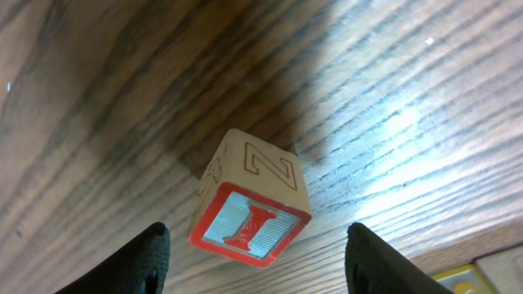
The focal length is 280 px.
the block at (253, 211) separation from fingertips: 1.8 centimeters
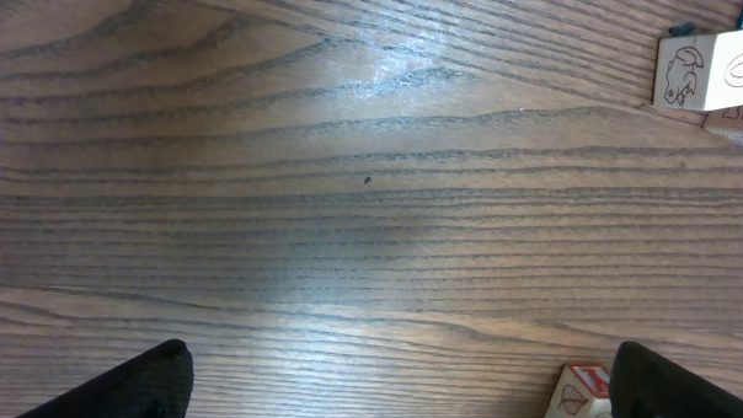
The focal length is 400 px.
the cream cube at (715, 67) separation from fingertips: 17.6 centimeters
